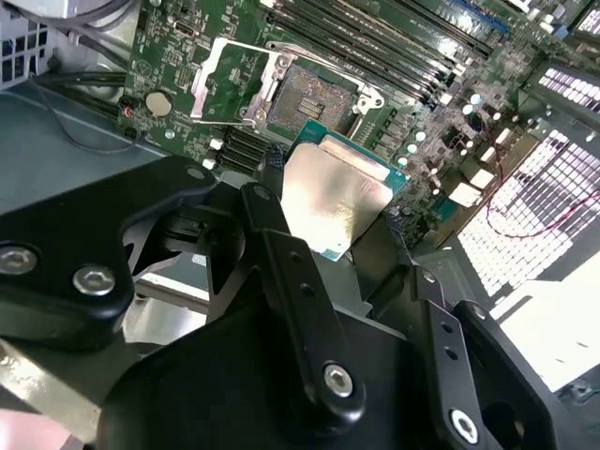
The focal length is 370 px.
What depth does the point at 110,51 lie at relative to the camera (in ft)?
0.97

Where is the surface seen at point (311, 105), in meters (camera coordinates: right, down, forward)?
(0.011, -0.095, 0.301)

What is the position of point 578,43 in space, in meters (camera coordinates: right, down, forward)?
(0.162, -0.104, 0.213)

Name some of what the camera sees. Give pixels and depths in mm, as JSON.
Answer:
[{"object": "cpu cover", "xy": [203, 74], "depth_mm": 241}]

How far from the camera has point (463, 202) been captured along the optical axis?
0.32 meters

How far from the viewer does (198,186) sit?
0.10 metres

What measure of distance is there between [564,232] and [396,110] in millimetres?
150

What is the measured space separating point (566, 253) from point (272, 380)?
23.3 cm

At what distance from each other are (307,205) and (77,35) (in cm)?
26.4

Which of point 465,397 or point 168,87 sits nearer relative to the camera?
point 465,397

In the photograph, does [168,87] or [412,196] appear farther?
[412,196]

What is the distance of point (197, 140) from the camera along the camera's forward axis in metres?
0.32

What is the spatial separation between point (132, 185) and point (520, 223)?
0.27m

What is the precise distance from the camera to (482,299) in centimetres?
27.5

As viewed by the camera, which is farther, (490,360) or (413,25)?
(413,25)

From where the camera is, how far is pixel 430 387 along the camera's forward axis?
7.2 centimetres

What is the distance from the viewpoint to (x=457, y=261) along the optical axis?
0.31 m

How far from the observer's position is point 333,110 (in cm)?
30.3
